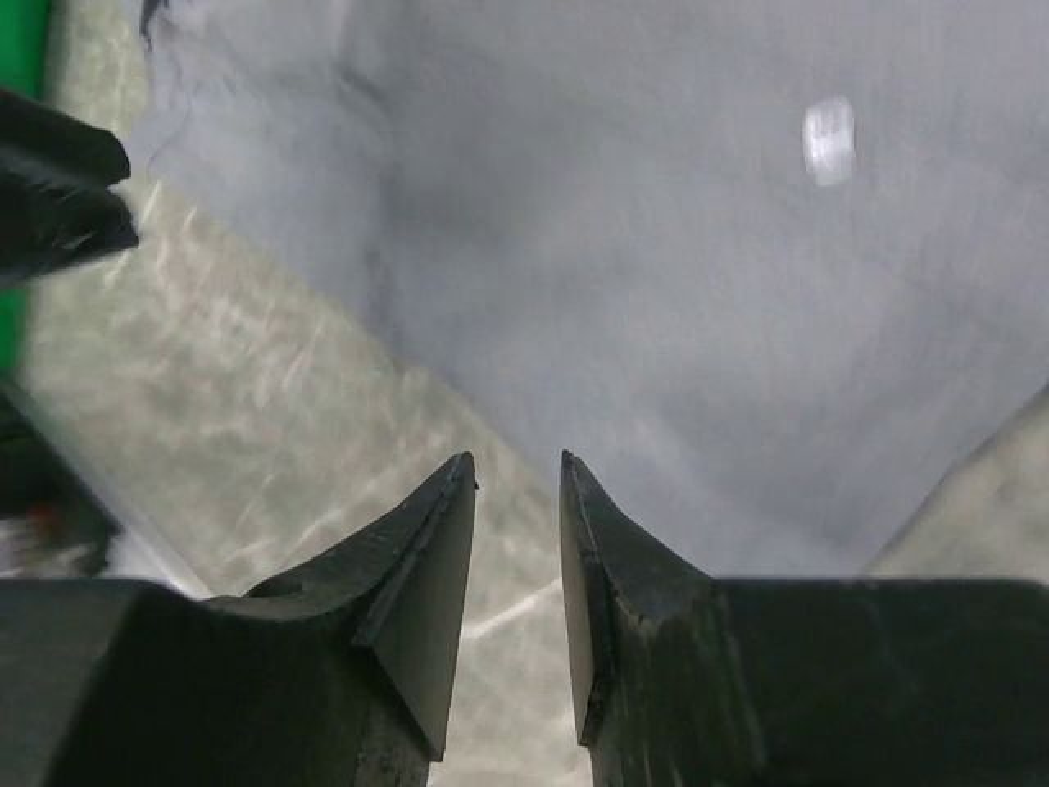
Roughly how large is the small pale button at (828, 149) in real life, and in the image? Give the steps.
Physical span ≈ 2.5 cm
Edge pixels: (827, 99), (830, 186)
Span in pixels = √((830 − 827)² + (186 − 99)²) = 87 px
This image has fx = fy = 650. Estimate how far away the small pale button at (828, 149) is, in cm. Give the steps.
Distance from the camera = focal length × physical span / span in pixels = 650 × 2.5 / 87 = 18.7 cm
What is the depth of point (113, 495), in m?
0.419
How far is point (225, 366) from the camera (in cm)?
34.2
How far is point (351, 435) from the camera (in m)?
0.304
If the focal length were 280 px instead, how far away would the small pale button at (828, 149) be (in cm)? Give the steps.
Distance from the camera = focal length × physical span / span in pixels = 280 × 2.5 / 87 = 8.0 cm
